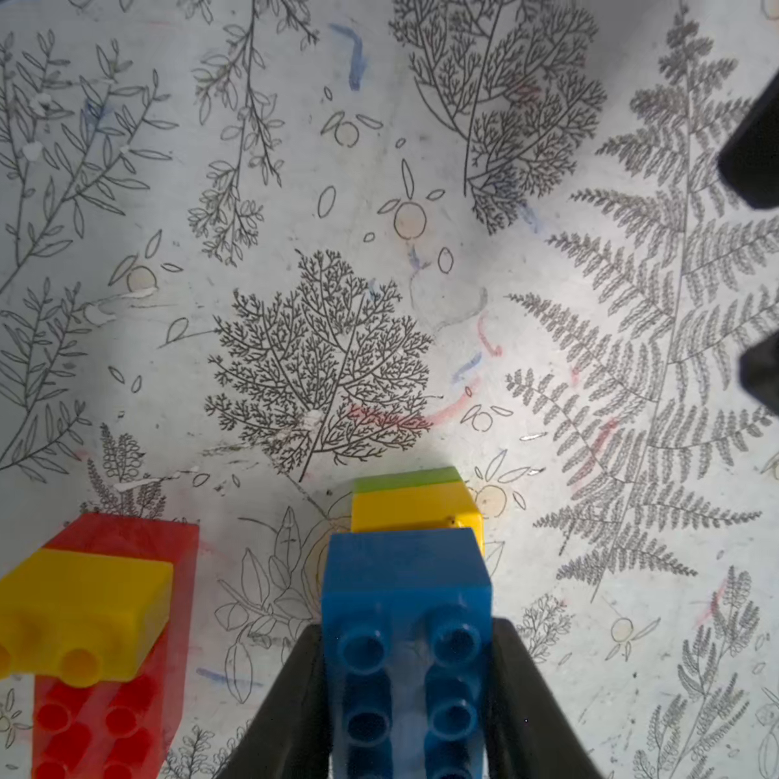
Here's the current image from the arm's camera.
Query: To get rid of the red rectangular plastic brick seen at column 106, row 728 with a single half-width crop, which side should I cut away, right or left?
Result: Left.
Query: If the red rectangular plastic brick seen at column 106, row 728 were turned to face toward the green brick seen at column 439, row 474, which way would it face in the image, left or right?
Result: Right.
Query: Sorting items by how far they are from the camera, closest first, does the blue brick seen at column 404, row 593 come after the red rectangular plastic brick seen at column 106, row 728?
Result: No.
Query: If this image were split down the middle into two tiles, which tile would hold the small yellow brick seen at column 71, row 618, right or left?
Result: Left.
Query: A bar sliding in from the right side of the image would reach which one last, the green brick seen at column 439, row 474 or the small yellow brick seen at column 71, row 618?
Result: The small yellow brick.
